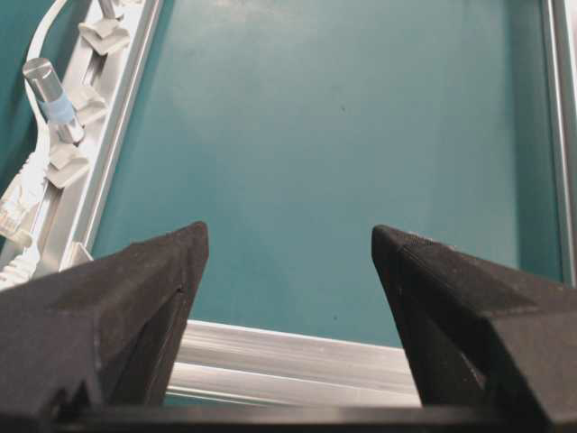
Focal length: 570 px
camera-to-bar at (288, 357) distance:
25 cm.
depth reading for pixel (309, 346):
25 cm.
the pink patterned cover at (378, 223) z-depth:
Not in the image.
